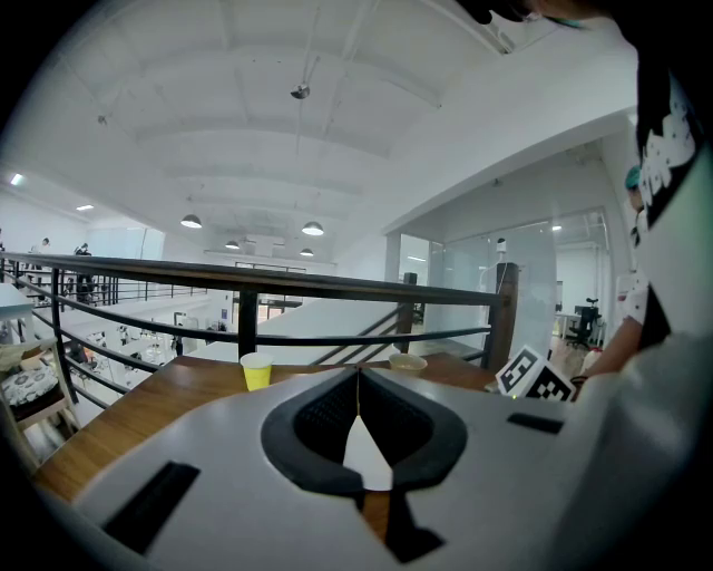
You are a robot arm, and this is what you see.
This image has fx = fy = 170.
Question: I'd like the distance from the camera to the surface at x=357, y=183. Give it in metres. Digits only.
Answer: 3.63

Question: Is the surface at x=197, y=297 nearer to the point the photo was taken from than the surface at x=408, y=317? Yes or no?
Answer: No.

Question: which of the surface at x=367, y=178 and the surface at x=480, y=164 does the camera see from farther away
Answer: surface at x=367, y=178

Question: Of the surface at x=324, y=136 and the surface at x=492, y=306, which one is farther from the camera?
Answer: surface at x=324, y=136

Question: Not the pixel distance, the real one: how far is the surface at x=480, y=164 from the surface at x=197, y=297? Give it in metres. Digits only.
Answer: 7.13

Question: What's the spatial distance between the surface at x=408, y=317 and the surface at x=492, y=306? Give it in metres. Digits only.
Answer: 1.46

